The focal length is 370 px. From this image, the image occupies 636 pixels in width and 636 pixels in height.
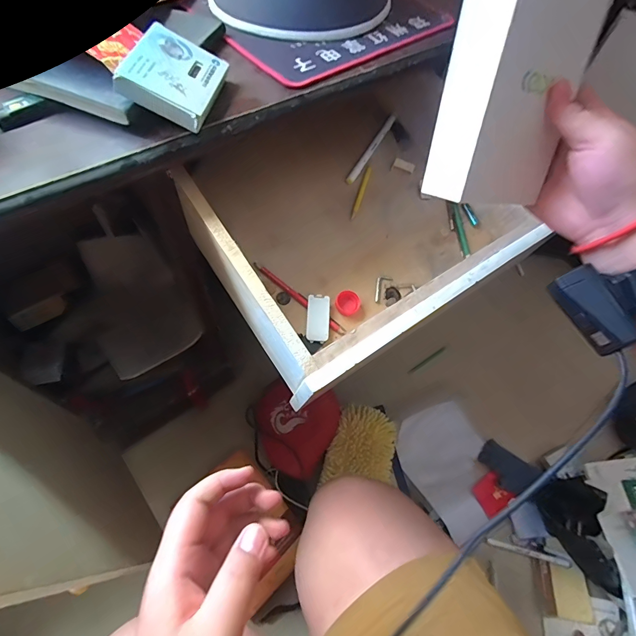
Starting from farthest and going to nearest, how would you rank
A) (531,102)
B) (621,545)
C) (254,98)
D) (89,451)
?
(621,545), (89,451), (254,98), (531,102)

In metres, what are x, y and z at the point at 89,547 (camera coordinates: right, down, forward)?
(-0.241, 0.242, 0.394)

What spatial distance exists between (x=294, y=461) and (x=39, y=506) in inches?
17.52

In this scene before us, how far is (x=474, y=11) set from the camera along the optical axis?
0.859ft

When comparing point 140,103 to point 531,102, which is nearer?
point 531,102

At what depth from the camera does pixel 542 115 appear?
0.950 feet

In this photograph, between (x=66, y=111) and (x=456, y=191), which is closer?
(x=456, y=191)

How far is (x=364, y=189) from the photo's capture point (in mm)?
567

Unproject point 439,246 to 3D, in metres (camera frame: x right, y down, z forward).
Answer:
(0.181, -0.107, 0.558)

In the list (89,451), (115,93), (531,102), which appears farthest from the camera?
(89,451)

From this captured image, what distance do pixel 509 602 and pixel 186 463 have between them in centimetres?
70.6

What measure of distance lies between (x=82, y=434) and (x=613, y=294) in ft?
2.327

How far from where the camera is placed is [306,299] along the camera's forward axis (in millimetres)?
484

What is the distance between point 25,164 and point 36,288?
0.546 meters

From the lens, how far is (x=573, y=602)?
73.2 cm

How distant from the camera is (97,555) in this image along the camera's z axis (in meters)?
0.402

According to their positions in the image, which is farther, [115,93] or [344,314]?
[344,314]

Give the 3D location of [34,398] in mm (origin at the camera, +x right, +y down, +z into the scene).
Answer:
(-379, 108, 501)

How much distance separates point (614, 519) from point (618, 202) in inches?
31.82

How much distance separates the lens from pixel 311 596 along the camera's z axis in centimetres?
48.8

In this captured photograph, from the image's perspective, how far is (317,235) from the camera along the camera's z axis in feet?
1.720

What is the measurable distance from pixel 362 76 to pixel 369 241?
203 mm

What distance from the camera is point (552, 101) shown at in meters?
0.280
